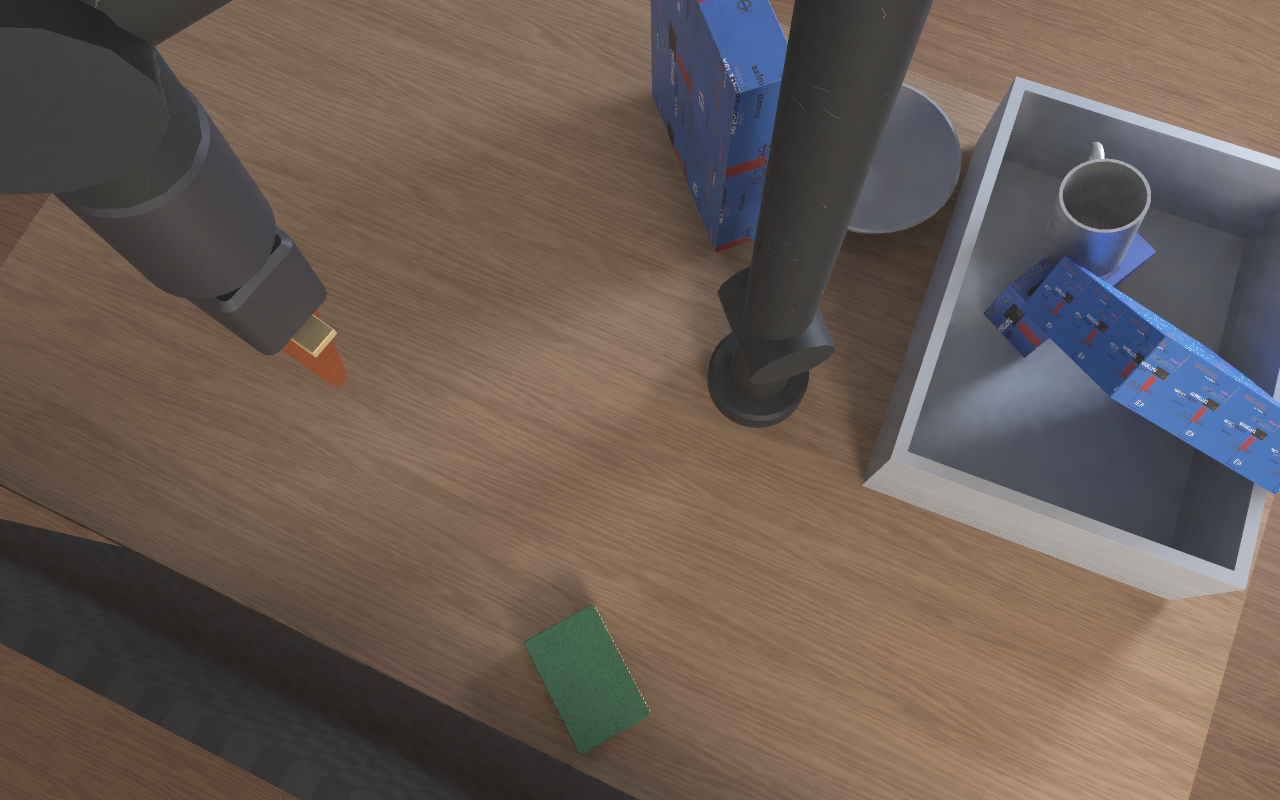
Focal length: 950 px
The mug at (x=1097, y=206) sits 0.893 metres from the camera.
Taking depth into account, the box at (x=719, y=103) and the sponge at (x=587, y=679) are 0.511 metres apart.
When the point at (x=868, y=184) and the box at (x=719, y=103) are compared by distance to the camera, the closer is the box at (x=719, y=103).
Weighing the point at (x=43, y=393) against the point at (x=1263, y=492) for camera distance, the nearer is the point at (x=1263, y=492).
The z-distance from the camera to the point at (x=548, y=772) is 1.216 metres.
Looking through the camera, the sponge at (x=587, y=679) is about 0.853 metres away.
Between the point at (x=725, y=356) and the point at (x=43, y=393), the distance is 0.691 metres.
